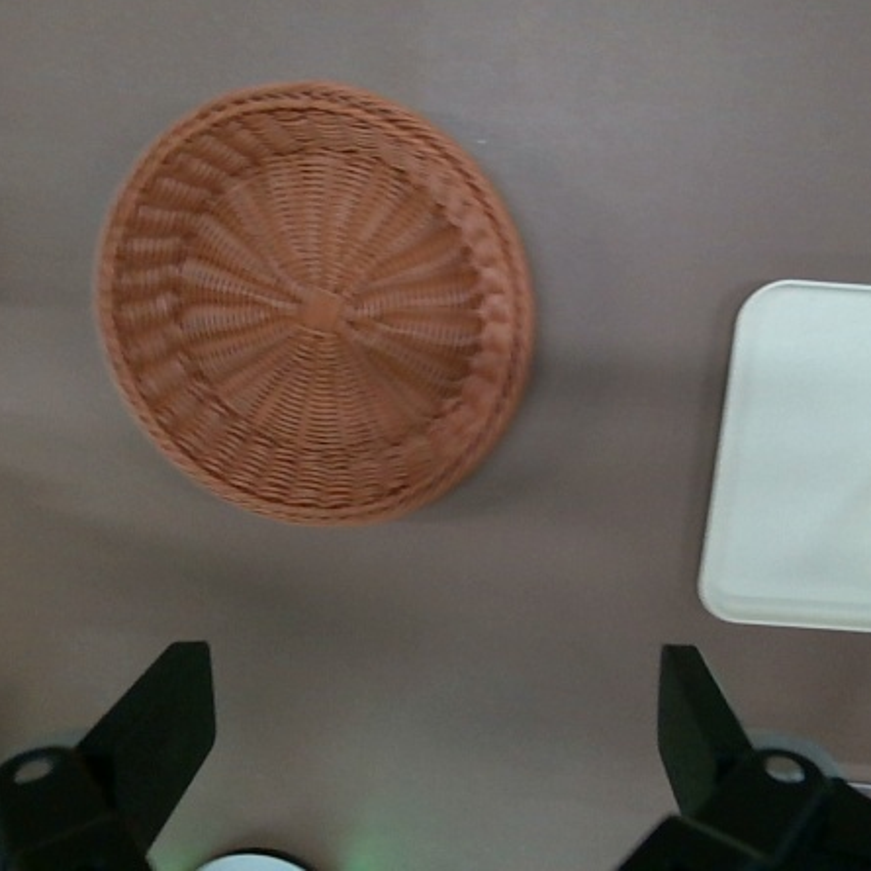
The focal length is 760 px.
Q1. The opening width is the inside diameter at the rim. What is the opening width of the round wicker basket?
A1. 275 mm.

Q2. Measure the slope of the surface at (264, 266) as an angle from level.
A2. 1°.

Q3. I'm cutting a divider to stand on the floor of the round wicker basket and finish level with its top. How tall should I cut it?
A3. 47 mm.

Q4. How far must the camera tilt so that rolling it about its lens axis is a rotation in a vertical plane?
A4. 72°.

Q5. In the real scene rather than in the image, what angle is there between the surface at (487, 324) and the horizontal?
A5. 51°.

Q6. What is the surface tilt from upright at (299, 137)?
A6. 35°.

